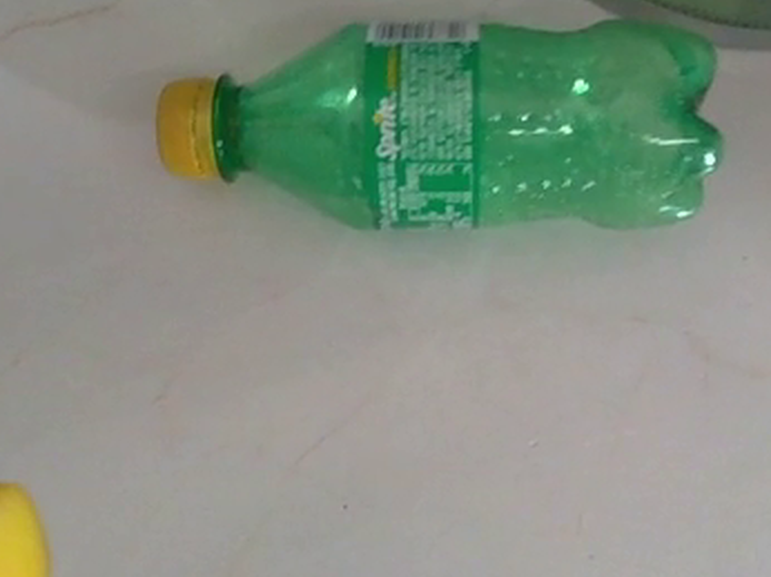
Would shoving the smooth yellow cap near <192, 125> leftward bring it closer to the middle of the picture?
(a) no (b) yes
a
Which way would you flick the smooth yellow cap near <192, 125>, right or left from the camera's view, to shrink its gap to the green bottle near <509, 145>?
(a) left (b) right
b
